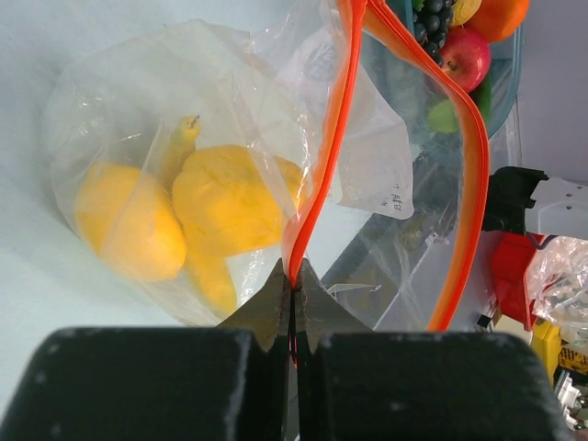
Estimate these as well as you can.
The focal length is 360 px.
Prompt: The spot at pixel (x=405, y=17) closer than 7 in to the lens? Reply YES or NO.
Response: NO

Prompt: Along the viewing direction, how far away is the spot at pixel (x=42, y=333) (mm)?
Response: 257 mm

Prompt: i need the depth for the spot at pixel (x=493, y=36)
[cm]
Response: 45.2 cm

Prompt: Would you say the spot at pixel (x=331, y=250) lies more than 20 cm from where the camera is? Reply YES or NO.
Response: YES

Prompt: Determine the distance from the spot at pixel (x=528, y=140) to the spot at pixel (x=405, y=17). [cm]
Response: 57.6 cm

